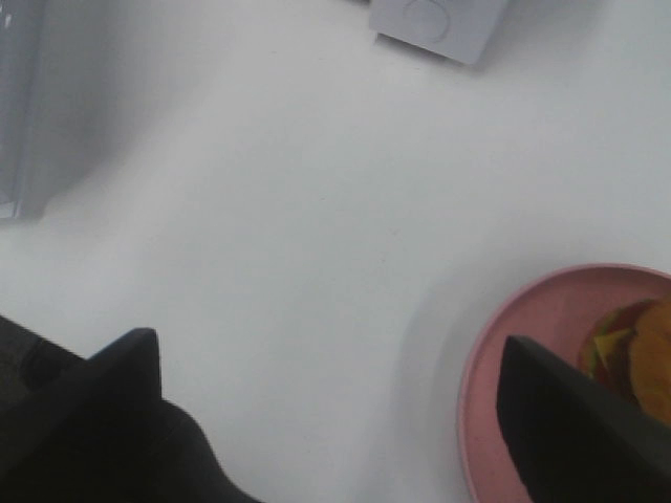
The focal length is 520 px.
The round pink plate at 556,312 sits 24 cm from the gripper's fingertips.
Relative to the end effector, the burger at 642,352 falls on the right.
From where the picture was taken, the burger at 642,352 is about 26 cm away.
